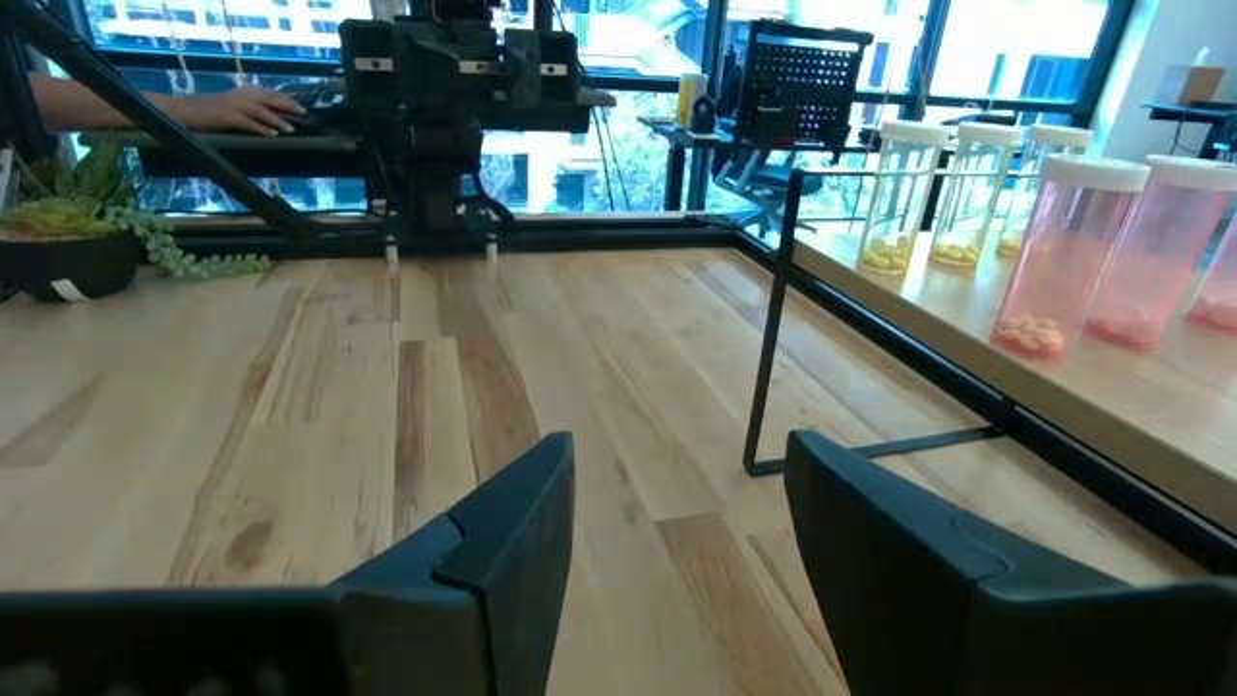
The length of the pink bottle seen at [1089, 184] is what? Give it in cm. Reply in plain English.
That's around 6.3 cm.
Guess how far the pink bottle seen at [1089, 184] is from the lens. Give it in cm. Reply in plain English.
Around 18.1 cm.
